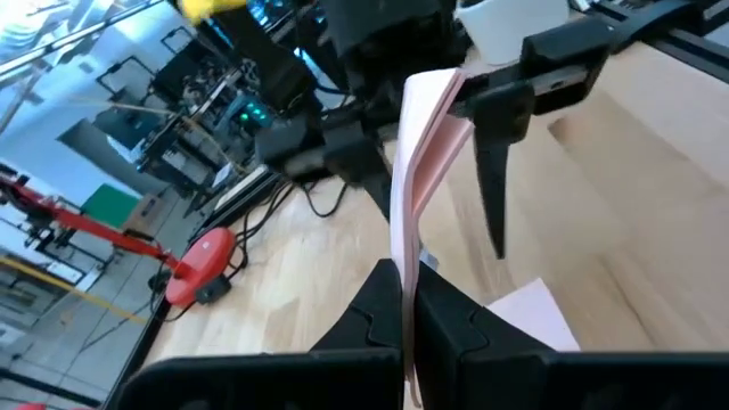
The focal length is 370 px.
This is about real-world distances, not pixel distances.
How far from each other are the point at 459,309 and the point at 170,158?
486.1 cm

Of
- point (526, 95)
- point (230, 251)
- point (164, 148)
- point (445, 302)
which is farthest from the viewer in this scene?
point (164, 148)

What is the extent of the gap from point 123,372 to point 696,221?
683 millimetres

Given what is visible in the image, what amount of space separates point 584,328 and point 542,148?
0.492 ft

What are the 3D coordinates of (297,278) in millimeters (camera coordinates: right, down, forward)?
(-78, 77, 413)

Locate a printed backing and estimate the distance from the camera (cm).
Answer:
(420, 171), 9.6 cm

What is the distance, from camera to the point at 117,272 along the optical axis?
17.124 feet

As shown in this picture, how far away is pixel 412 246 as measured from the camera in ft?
0.301

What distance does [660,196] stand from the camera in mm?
204

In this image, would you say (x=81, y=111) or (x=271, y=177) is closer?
(x=271, y=177)

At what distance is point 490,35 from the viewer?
39.0cm

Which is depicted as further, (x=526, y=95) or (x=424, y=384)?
(x=526, y=95)

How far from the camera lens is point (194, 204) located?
479.4 cm

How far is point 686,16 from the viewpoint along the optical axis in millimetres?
280

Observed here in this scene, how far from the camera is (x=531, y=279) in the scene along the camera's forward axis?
0.738 feet

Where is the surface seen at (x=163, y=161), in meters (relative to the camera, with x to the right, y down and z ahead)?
(-2.343, -0.554, 4.212)

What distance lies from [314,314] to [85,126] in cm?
544.2

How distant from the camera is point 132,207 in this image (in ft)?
17.066
